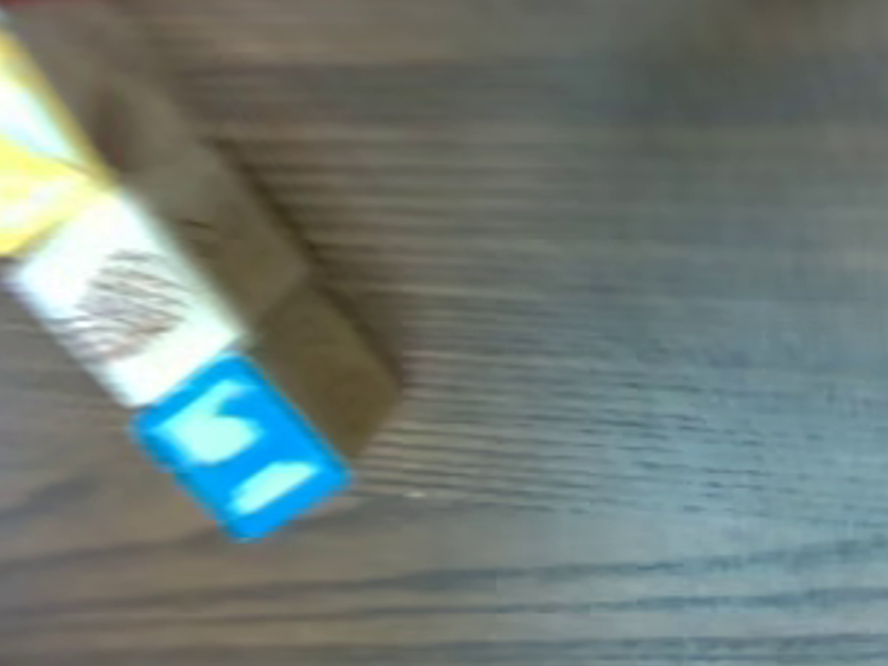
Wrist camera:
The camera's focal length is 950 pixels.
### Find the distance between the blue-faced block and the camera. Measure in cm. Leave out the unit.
16.5

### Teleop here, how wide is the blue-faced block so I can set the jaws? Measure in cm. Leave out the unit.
3.0

